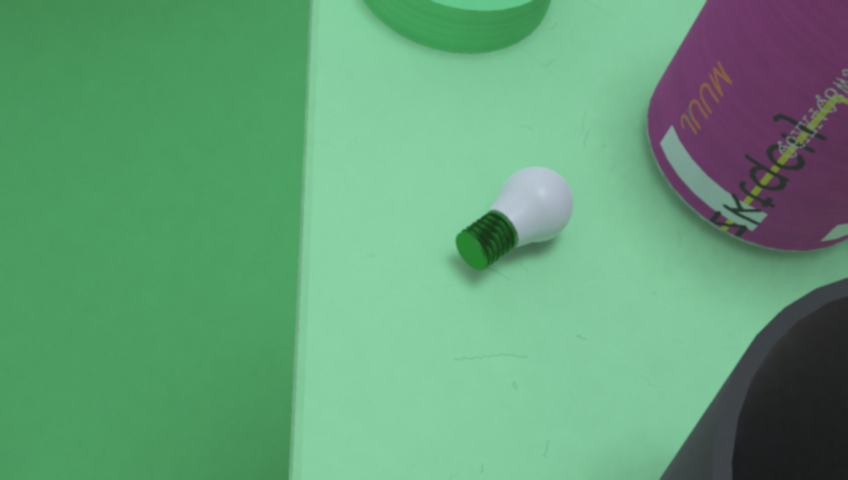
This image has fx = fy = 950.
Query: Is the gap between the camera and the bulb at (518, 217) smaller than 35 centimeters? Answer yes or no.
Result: Yes.
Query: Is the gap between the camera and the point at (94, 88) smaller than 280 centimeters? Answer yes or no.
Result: Yes.
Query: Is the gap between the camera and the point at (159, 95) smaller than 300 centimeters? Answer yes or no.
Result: Yes.
